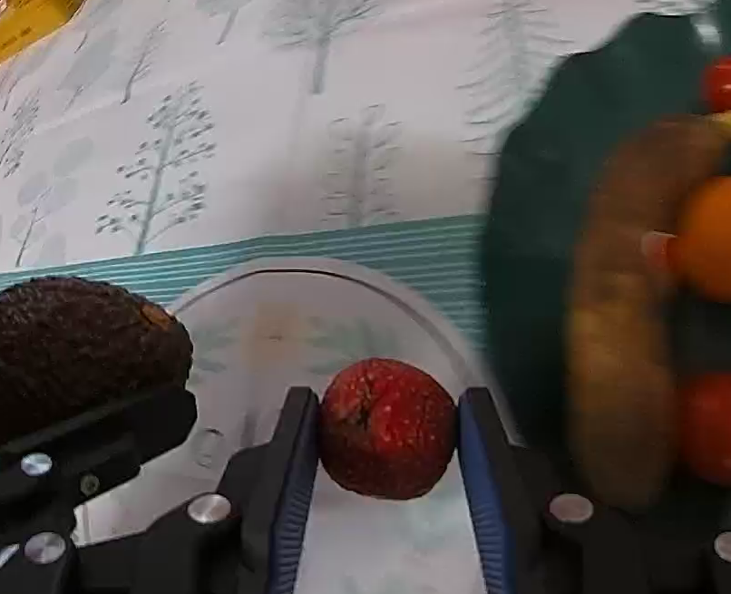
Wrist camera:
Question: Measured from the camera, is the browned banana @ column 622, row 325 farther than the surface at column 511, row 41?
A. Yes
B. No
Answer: B

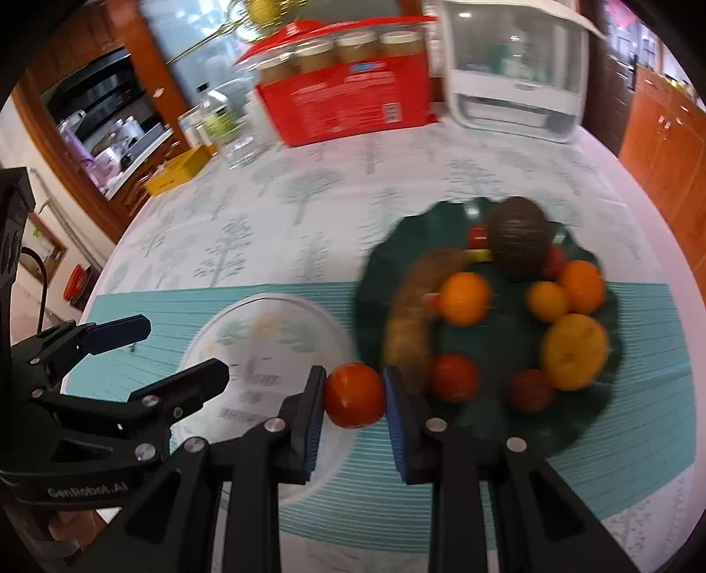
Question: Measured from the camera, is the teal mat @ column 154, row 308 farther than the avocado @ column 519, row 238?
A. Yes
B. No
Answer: A

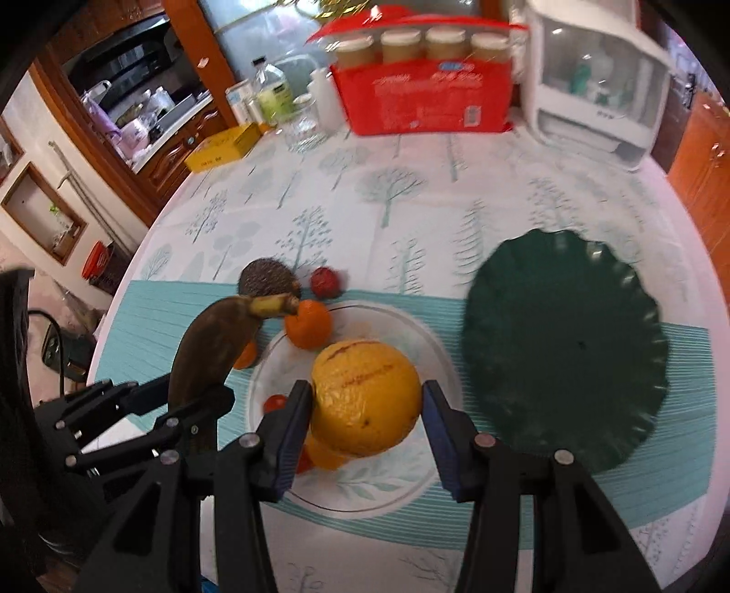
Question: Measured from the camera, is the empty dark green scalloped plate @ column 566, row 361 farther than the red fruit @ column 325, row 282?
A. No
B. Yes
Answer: A

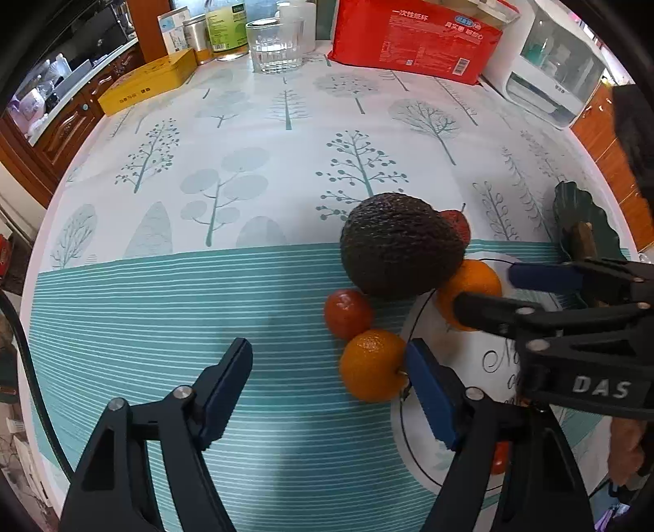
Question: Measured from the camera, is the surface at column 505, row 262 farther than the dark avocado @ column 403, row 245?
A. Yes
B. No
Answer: A

